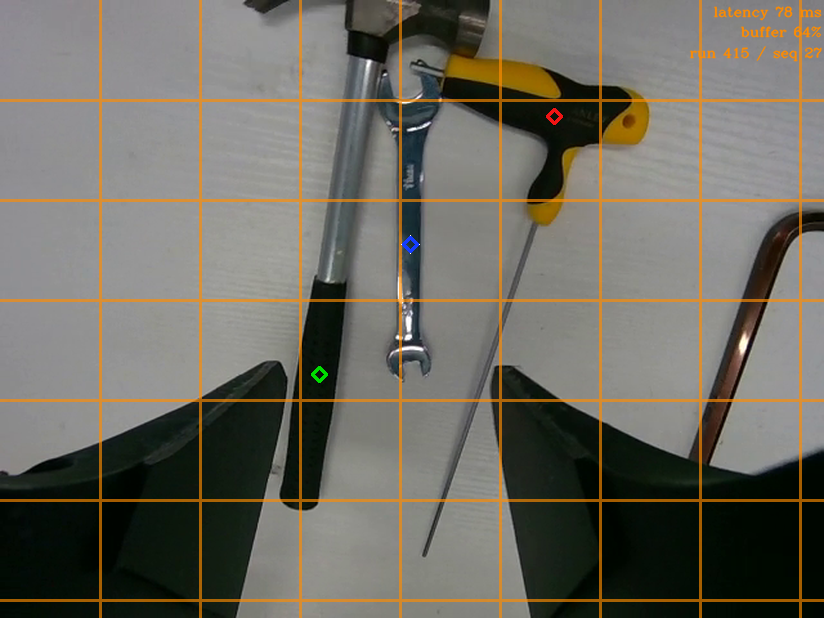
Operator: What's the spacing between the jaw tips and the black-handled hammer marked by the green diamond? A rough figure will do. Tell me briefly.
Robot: About 8 cm straight-line.
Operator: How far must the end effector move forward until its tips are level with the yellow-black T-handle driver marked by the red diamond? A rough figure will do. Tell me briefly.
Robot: Looks like 9 cm.
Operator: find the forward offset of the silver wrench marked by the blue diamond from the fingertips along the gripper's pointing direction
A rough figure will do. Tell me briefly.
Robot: Still 8 cm.
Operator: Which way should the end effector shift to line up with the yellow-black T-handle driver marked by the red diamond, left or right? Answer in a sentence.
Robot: The answer is right.
